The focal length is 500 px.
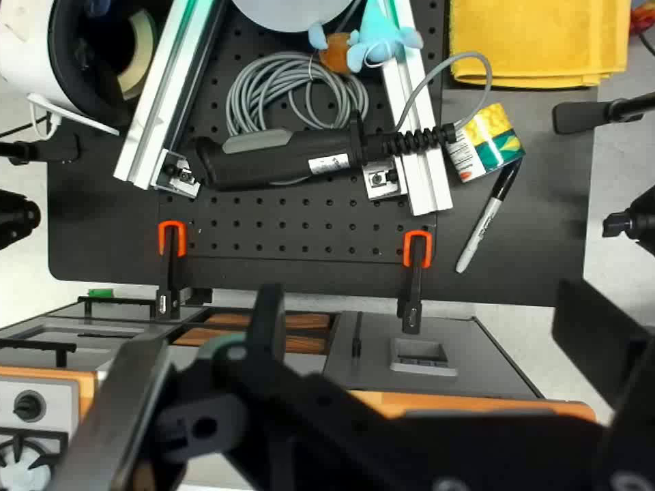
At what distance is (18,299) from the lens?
1.439m

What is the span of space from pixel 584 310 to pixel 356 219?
1.242 feet

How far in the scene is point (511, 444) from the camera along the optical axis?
0.086 meters

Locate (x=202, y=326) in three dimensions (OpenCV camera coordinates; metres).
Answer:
(-0.270, 0.177, 1.092)

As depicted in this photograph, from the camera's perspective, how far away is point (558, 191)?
19.62 inches

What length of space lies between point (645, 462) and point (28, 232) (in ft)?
1.990

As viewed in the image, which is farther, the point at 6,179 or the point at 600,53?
the point at 6,179

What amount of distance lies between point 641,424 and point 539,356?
1.250 m

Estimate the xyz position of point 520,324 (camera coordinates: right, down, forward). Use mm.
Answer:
(474, 195, 1211)

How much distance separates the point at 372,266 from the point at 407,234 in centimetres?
5.0

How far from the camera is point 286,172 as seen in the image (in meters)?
0.484

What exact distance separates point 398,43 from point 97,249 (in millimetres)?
397

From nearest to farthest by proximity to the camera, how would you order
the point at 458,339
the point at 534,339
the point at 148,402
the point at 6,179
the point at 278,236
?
the point at 148,402 < the point at 278,236 < the point at 458,339 < the point at 534,339 < the point at 6,179

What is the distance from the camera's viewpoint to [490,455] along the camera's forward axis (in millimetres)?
83

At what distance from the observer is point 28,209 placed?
54.9 cm

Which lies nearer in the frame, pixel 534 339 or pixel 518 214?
pixel 518 214

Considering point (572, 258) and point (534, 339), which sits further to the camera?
point (534, 339)

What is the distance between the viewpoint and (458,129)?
1.561 feet

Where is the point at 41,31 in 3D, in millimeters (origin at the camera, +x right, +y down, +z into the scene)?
(-243, -183, 435)

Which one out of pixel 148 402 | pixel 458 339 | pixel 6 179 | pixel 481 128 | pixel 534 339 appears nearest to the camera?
pixel 148 402

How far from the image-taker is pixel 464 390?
69.9 cm

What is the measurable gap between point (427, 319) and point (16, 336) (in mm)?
837

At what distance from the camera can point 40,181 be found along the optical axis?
138.5 centimetres
